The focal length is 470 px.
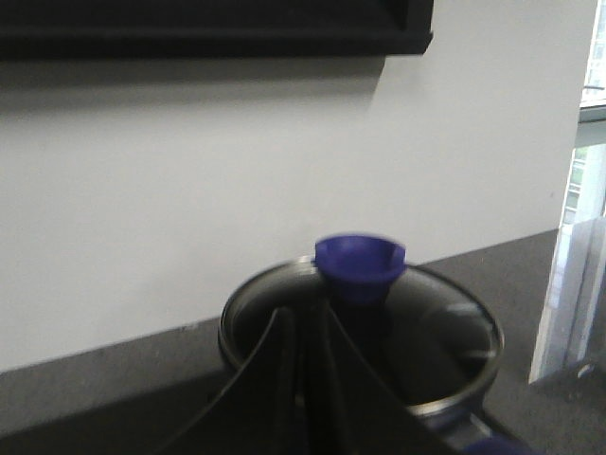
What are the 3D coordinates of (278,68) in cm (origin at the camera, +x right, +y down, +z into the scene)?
(-2.6, -14.8, 49.7)

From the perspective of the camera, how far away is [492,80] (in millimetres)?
657

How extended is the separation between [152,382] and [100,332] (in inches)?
3.54

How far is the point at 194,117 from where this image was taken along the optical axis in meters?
0.469

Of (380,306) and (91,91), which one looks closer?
(380,306)

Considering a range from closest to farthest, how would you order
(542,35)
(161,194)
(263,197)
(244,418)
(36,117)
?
(244,418)
(36,117)
(161,194)
(263,197)
(542,35)

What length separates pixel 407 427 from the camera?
0.201ft

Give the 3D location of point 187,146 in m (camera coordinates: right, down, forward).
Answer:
(-0.118, -0.063, 0.475)

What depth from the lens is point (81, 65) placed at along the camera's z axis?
407 millimetres

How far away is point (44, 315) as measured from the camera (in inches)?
18.23

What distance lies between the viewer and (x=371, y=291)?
10.38 inches

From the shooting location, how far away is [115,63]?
1.376 ft

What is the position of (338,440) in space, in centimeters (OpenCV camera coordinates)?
(0.5, 3.0, 6.1)

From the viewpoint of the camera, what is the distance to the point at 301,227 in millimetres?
579

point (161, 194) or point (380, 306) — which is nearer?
point (380, 306)

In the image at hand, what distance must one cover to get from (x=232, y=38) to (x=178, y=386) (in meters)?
0.324

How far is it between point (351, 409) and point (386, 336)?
234mm

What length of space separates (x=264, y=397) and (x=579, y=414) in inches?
18.52

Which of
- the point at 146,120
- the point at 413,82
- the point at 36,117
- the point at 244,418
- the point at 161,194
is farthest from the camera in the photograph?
the point at 413,82

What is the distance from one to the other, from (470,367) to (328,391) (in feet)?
0.725

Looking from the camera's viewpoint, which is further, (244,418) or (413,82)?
(413,82)

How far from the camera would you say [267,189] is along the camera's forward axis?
1.761ft

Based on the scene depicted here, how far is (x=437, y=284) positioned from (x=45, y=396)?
36.7 centimetres
